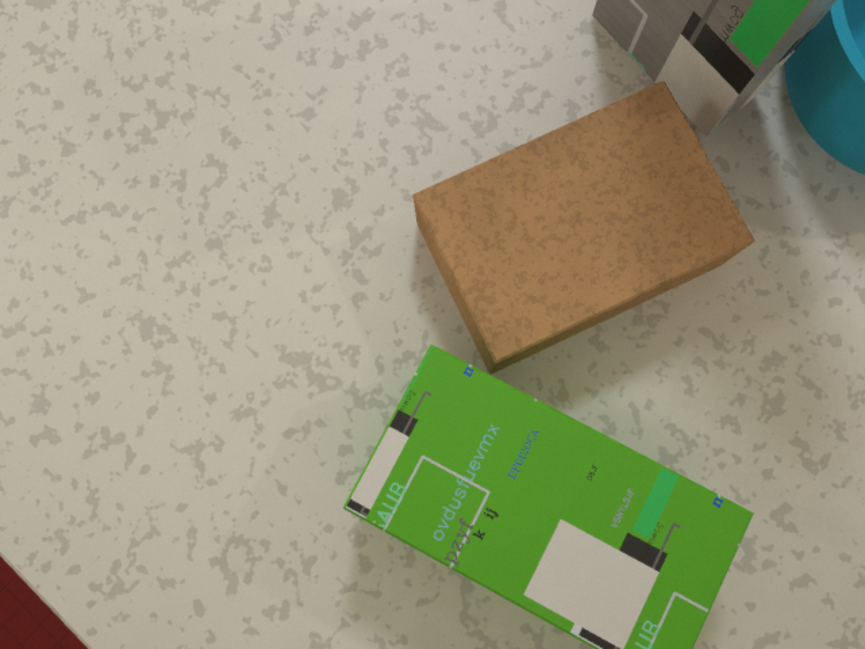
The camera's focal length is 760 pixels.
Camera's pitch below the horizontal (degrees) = 80
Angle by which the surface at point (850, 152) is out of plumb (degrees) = 12
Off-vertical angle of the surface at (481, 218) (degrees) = 90
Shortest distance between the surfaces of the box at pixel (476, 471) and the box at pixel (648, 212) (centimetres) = 0.6
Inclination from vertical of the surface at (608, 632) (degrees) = 90
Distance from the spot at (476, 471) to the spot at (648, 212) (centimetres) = 10.3
